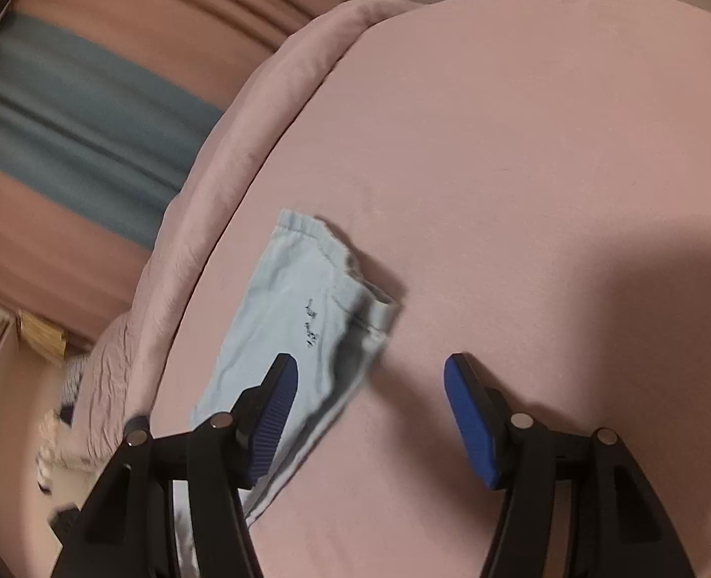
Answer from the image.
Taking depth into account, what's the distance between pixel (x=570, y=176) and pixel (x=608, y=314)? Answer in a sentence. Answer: The distance of pixel (x=570, y=176) from pixel (x=608, y=314) is about 71 millimetres.
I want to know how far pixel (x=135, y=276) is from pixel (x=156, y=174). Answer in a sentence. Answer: As the crow flies, pixel (x=135, y=276) to pixel (x=156, y=174) is 545 millimetres.
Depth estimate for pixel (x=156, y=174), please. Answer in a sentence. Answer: Measured from the camera, pixel (x=156, y=174) is 1044 millimetres away.
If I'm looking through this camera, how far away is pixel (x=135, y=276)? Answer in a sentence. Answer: In this image, the depth of pixel (x=135, y=276) is roughly 1271 millimetres.
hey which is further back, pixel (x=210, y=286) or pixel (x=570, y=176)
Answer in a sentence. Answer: When pixel (x=210, y=286) and pixel (x=570, y=176) are compared by camera distance, the farther is pixel (x=210, y=286).
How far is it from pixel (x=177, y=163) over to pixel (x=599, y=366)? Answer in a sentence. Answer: The estimated distance from pixel (x=599, y=366) to pixel (x=177, y=163) is 1405 millimetres.
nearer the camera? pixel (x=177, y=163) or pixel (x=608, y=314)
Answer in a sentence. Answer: Looking at pixel (x=177, y=163) and pixel (x=608, y=314), what sits nearer the lens is pixel (x=608, y=314).
